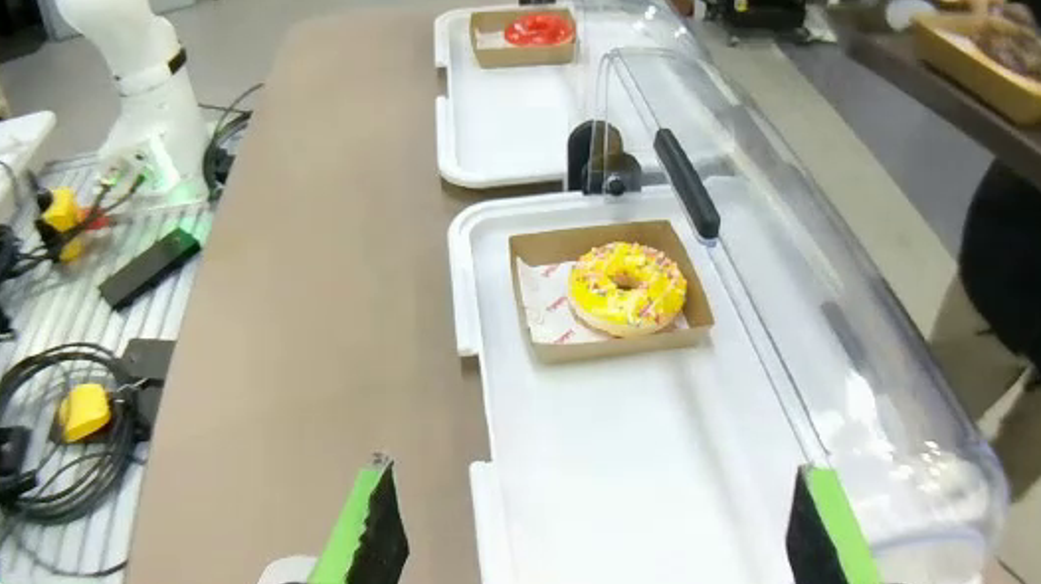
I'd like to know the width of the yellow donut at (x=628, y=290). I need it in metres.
Roughly 0.091m.

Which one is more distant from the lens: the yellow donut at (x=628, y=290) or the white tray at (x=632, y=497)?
Probably the yellow donut.

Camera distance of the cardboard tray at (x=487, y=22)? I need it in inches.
Looks like 38.8in.

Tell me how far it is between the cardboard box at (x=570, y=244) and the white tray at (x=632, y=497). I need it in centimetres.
I'd say 24.0cm.

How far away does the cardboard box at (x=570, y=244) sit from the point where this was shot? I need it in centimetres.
The camera is 61.7cm from the cardboard box at (x=570, y=244).

